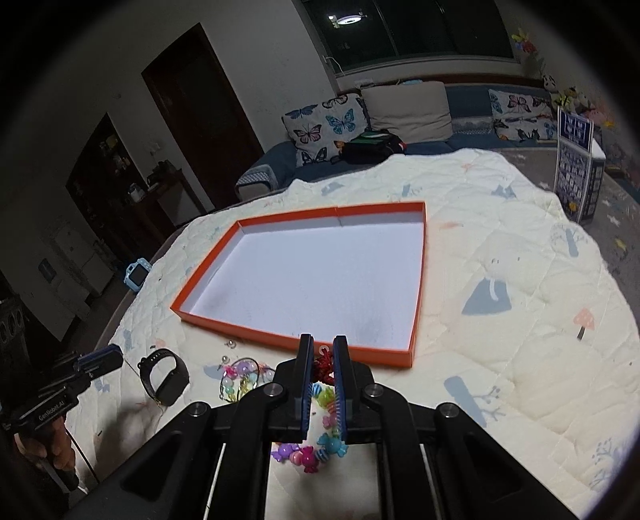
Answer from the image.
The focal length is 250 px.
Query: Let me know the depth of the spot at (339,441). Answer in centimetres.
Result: 14.0 centimetres.
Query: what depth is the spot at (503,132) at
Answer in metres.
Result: 1.150 metres.
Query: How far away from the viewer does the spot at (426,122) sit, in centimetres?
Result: 134.7 centimetres.
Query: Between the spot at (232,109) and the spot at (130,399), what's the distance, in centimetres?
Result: 234.4 centimetres.
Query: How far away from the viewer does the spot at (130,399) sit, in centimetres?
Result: 23.0 centimetres.
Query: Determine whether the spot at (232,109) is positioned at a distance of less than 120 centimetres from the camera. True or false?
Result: False.
